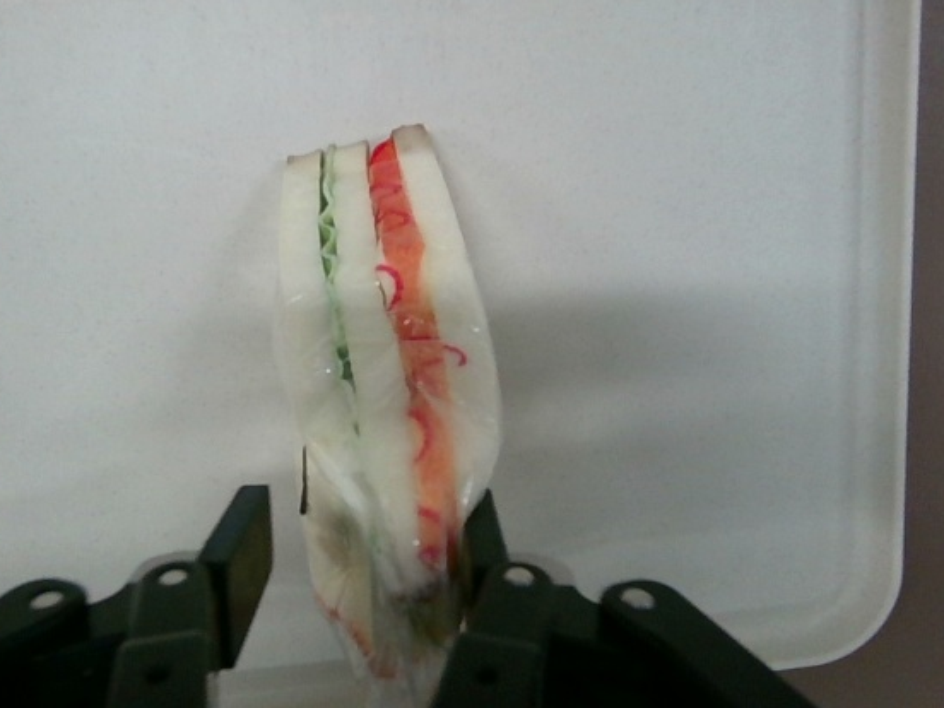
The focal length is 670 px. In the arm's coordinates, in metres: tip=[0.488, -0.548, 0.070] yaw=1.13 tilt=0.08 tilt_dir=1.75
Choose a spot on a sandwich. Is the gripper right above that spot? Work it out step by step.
Sandwich: pixel (387, 349)
Spot straight below the gripper: (367, 518)
Error right in the image ≈ 0.005 m
Error up in the image ≈ 0.043 m
Image right, in the arm's axes = (cos(yaw), sin(yaw)) = (cos(1.13), sin(1.13)) = (0.427, 0.904)
Image up, in the arm's axes = (-sin(yaw), cos(yaw)) = (-0.904, 0.427)
Move = error right · image right + error up · image up = 0.005 · (0.427, 0.904) + 0.043 · (-0.904, 0.427) = (-0.037, 0.023) m
Goal = tip + move = (0.488, -0.548) + (-0.037, 0.023) = (0.451, -0.525) m
Length of the move = √((-0.037)² + 0.023²) = 0.044 m
Lined up (within 0.02 m)? 0.044 ≥ 0.02, so no
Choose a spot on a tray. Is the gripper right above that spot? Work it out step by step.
Tray: pixel (686, 146)
Spot straight below the gripper: (367, 518)
Error right in the image ≈ 0.107 m
Error up in the image ≈ 0.096 m
Image right, in the arm's axes = (cos(yaw), sin(yaw)) = (cos(1.13), sin(1.13)) = (0.427, 0.904)
Image up, in the arm's axes = (-sin(yaw), cos(yaw)) = (-0.904, 0.427)
Move = error right · image right + error up · image up = 0.107 · (0.427, 0.904) + 0.096 · (-0.904, 0.427) = (-0.041, 0.138) m
Goal = tip + move = (0.488, -0.548) + (-0.041, 0.138) = (0.447, -0.410) m
Length of the move = √((-0.041)² + 0.138²) = 0.144 m
Lined up (within 0.02 m)? 0.144 ≥ 0.02, so no
